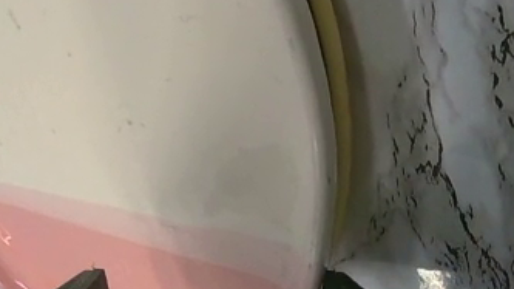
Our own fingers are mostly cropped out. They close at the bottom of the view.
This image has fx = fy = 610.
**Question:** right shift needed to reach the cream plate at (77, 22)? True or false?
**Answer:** false

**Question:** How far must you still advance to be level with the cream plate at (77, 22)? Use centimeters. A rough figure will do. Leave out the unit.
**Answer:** 6

